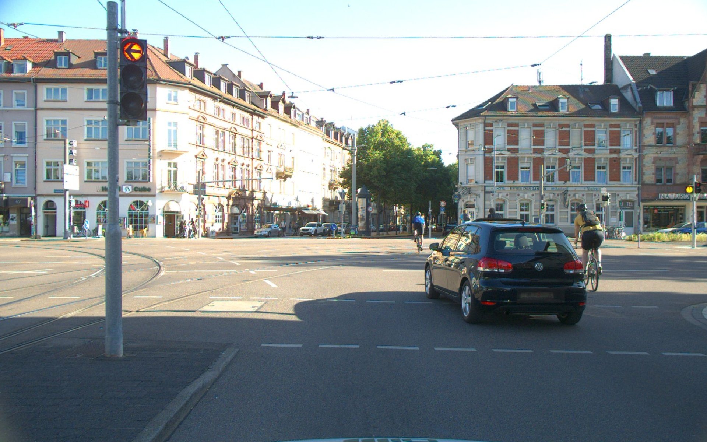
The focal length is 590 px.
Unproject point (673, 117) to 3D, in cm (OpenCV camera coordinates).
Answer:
(3076, -936, 5826)

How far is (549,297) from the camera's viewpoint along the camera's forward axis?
802cm

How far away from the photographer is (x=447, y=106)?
22622 millimetres

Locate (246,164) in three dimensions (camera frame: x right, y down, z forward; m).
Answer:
(-13.62, -6.05, 71.93)

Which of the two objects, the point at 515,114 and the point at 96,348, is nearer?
the point at 96,348

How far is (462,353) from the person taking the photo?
6.83 metres

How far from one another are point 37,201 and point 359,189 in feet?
112

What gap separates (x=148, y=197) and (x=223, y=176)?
36.8ft

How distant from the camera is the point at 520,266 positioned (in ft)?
26.5

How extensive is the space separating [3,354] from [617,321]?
321 inches

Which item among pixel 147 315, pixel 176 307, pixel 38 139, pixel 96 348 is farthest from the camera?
pixel 38 139

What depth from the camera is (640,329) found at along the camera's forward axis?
27.9ft

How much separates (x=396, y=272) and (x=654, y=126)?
169 ft

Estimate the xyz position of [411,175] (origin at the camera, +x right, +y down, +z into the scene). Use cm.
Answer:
(608, -461, 6924)

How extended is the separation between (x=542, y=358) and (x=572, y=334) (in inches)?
60.0

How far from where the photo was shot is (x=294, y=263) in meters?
19.0

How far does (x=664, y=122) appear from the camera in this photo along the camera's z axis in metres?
58.3

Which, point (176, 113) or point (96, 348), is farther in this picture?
point (176, 113)

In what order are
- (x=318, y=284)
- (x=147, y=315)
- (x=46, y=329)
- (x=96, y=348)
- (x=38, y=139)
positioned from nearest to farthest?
1. (x=96, y=348)
2. (x=46, y=329)
3. (x=147, y=315)
4. (x=318, y=284)
5. (x=38, y=139)

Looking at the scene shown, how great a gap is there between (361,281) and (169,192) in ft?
153

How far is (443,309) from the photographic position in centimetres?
996

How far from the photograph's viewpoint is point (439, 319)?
893cm
